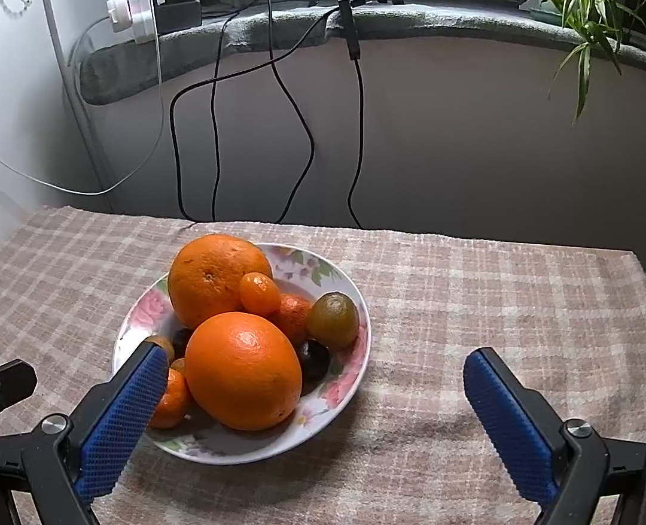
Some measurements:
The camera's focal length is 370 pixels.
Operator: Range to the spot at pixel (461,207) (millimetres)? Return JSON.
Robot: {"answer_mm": 453}
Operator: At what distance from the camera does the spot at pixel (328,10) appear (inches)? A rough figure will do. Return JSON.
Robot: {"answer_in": 13}
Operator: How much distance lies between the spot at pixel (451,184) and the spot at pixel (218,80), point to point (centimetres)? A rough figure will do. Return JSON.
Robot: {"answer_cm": 31}
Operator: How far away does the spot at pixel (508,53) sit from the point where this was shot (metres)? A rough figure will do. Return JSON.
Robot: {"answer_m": 0.31}
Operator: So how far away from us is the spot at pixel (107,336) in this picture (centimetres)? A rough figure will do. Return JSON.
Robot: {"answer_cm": 28}
